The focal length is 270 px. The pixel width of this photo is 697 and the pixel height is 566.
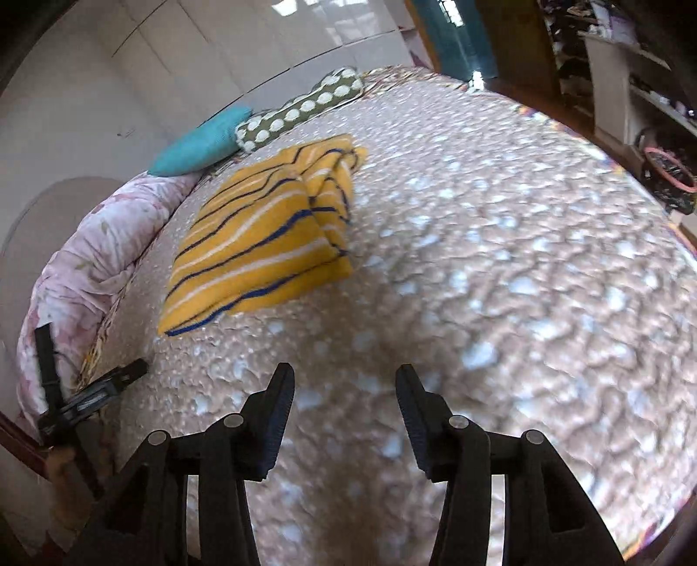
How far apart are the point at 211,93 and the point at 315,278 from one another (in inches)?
92.60

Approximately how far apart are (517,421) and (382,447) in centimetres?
7.1

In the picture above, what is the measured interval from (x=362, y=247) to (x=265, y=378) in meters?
0.127

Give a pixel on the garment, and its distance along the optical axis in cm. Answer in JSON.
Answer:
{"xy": [262, 235], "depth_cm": 19.3}

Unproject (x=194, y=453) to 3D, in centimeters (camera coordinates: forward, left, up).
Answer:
(6.4, 4.6, -4.8)

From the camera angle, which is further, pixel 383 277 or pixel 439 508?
pixel 383 277

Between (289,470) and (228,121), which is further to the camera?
(228,121)

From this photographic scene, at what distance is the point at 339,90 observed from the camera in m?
0.595

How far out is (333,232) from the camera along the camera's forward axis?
188 mm

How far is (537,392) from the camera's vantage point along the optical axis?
0.340 feet

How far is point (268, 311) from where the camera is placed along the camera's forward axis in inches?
8.59

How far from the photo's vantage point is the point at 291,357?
0.181 m

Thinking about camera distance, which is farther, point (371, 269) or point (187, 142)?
point (187, 142)

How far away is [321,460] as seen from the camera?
0.431 feet

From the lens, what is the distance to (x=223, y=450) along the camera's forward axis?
0.201ft

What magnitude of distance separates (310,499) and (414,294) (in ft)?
0.467

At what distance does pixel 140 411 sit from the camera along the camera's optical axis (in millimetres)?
221

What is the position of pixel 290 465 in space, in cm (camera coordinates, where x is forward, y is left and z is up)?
(13.6, 3.2, -9.9)
